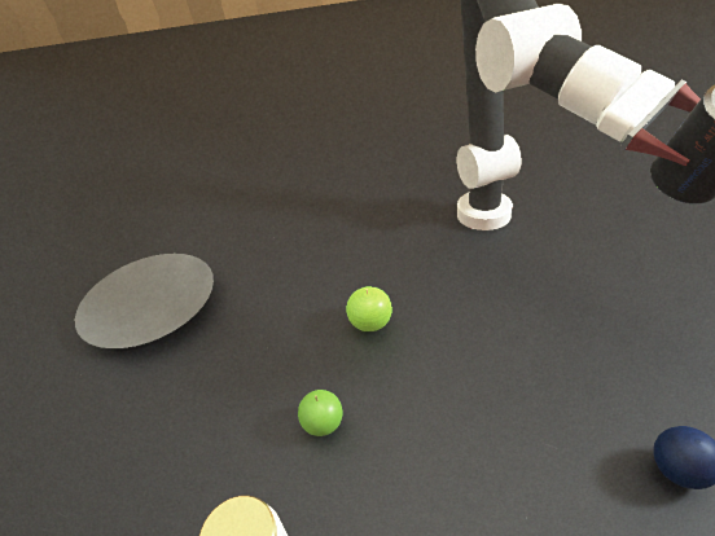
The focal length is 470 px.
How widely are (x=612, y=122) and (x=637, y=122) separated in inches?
0.95

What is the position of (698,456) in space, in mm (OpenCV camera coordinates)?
(366, 202, 511)

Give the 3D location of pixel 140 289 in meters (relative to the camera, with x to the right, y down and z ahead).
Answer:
(-0.428, 0.042, 0.917)

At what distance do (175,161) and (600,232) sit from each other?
112.0cm

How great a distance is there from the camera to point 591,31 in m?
1.866

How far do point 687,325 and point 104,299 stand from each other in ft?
3.288

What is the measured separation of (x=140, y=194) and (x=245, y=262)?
0.469m

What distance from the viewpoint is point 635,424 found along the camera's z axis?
612 mm

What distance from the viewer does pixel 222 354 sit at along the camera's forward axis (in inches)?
30.42

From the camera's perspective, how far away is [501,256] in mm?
888

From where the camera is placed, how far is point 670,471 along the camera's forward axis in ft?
1.733

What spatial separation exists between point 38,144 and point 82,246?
0.778 metres

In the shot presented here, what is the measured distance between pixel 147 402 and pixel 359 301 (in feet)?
1.183

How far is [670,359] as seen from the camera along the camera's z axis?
2.234 feet

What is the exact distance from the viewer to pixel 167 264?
37.46 inches

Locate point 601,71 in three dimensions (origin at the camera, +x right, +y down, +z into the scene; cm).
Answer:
(26.2, -21.1, 50.8)

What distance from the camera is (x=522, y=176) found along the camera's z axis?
1097 millimetres

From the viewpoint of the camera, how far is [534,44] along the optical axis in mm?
534
